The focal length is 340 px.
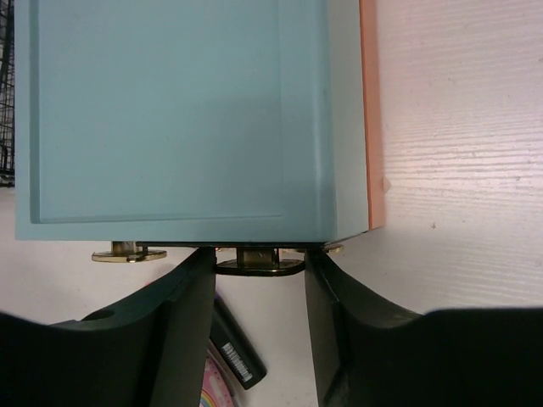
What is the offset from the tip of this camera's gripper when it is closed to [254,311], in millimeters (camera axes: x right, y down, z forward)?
(-10, 68, 126)

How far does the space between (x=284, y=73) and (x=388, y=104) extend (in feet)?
0.497

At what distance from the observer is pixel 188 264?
115mm

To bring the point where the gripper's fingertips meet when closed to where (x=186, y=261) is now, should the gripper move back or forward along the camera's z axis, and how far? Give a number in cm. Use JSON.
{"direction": "back", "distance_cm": 2.9}

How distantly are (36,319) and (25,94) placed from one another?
0.343 m

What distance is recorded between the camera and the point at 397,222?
9.04 inches

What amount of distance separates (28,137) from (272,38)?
0.132m

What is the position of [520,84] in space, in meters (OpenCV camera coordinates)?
(0.150, -0.074, 0.201)

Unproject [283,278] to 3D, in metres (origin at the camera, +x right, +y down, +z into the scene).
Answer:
(0.008, 0.057, 0.265)

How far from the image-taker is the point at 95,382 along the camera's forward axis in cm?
5.6

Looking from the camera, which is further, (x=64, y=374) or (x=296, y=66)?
(x=296, y=66)

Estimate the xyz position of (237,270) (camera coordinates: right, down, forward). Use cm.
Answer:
(-1.5, 2.7, 14.0)

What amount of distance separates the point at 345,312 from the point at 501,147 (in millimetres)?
191

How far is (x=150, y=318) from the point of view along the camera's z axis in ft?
0.237

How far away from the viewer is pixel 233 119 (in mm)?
115

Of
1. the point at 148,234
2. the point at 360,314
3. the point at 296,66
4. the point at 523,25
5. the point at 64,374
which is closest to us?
the point at 64,374

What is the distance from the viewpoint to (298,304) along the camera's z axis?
0.850ft

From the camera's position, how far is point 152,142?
5.17 inches

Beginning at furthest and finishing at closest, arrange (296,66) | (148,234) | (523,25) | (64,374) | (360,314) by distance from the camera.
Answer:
(523,25)
(148,234)
(296,66)
(360,314)
(64,374)

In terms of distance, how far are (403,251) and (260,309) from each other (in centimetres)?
12.1

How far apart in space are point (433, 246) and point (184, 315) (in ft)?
0.591

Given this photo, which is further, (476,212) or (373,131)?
(373,131)

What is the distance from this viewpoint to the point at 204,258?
0.126 meters

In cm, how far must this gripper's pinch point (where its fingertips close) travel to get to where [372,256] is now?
11.6

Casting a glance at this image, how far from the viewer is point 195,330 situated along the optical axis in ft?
0.360

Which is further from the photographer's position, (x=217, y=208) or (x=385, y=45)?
(x=385, y=45)

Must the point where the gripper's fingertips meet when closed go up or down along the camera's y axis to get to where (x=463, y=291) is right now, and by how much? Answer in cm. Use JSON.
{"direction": "down", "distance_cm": 3.5}
